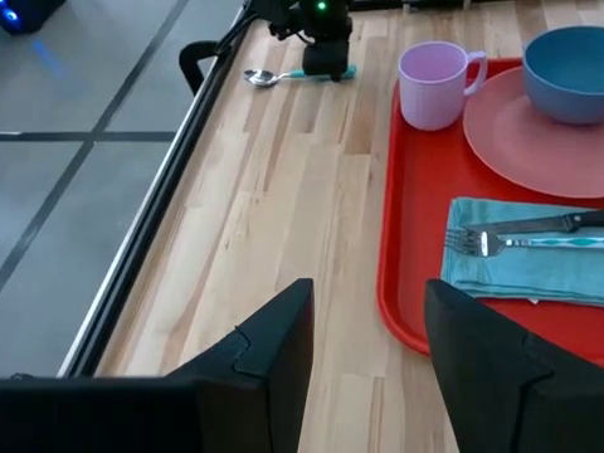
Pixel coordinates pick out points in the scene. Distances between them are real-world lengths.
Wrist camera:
Point (313, 23) lies at a distance from point (264, 253) of about 32.9 centimeters.
Point (397, 29) lies at a distance from point (569, 267) of about 51.8 centimeters.
Point (522, 311) lies at a distance from point (379, 277) of about 14.7 centimeters.
Out of point (400, 142) and point (569, 267), the one further from the camera is point (400, 142).
Measured from the camera, point (379, 277) is 42.5 centimeters away.
The distance between the lens and point (264, 253) is 50.2 centimeters.
The depth of point (522, 311) is 38.7 centimeters.
